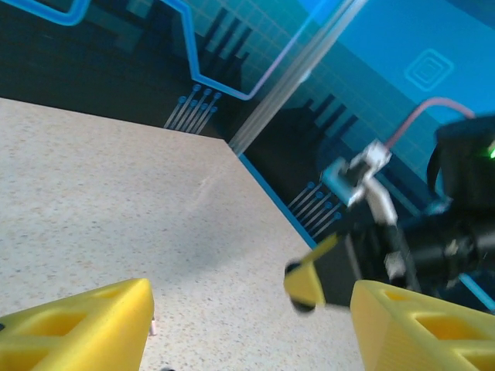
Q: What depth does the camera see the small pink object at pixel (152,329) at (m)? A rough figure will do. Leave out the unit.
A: 0.34
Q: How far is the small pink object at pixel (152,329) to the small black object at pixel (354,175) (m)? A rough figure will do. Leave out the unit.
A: 0.28
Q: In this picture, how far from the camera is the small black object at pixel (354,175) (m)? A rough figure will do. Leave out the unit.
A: 0.26
